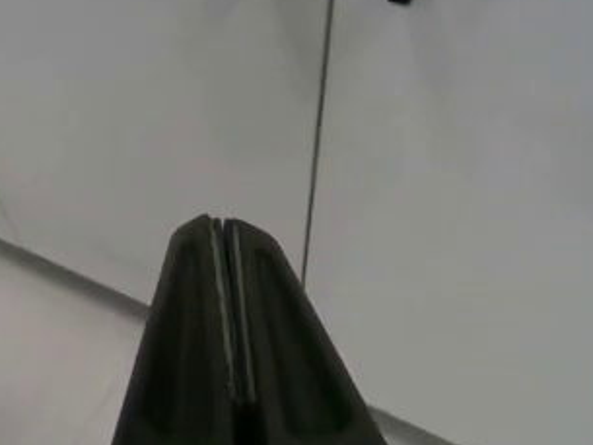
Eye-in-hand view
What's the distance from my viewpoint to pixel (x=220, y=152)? 49.8 centimeters
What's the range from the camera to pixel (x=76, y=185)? 62.7 centimeters
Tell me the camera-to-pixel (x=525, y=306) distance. 48.6 centimeters
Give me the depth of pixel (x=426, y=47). 36.7 centimeters
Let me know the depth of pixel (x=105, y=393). 80.0 centimeters
